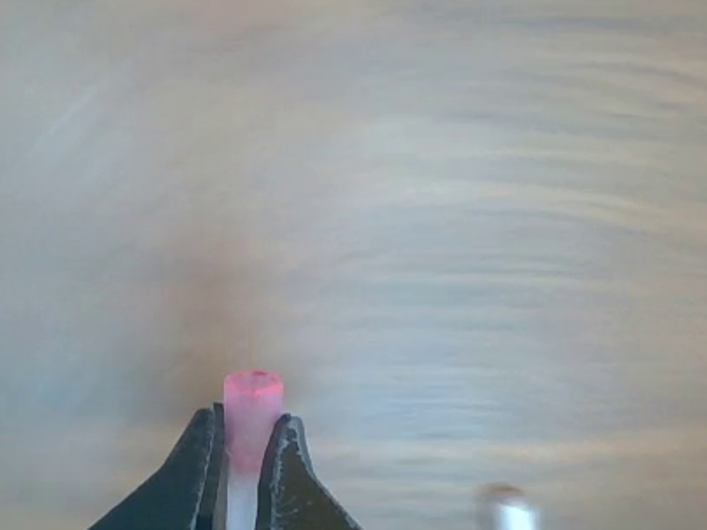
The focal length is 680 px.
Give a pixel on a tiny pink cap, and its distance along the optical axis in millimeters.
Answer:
(252,397), 130 millimeters

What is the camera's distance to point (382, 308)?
21.5cm

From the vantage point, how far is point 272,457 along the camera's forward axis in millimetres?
111

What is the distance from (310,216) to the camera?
209 mm

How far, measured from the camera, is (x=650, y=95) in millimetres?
226

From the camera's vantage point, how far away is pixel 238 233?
8.10 inches

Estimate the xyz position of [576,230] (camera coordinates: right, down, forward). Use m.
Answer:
(0.070, -0.011, 0.225)

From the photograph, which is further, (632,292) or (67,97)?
(632,292)

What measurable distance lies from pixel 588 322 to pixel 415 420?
6.5 cm

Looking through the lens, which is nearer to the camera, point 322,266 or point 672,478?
point 322,266

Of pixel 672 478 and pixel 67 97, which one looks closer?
pixel 67 97

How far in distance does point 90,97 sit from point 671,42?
0.179 m

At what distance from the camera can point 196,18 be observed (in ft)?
0.656

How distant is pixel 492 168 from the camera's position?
0.219 meters

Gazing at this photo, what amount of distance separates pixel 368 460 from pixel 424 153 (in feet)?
0.323

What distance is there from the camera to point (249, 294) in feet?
0.681

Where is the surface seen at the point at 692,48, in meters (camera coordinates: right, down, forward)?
(0.105, -0.067, 0.228)

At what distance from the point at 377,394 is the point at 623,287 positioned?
87 mm
